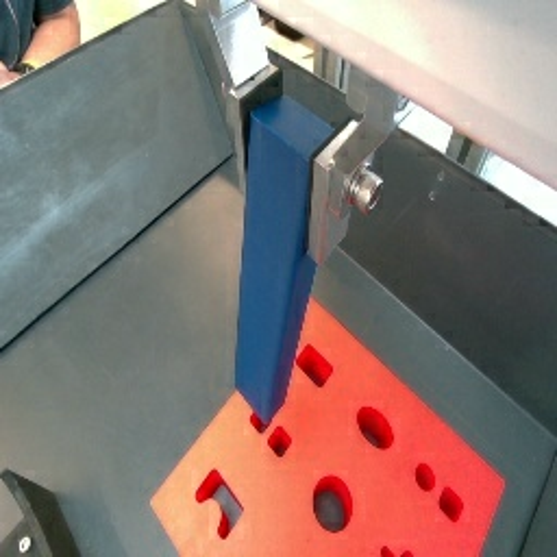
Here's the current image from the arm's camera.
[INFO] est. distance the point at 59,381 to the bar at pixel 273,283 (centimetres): 38.1
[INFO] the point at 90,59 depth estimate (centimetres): 48.3
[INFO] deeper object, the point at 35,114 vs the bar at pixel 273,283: point at 35,114
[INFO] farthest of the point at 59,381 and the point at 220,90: point at 220,90
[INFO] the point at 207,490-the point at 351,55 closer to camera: point at 351,55
